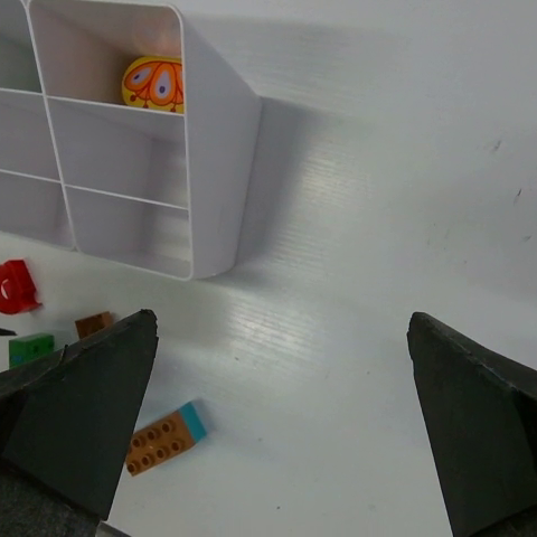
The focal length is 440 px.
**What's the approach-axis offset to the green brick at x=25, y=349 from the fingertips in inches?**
Approximately 4.2 inches

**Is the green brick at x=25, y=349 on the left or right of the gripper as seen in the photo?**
Left

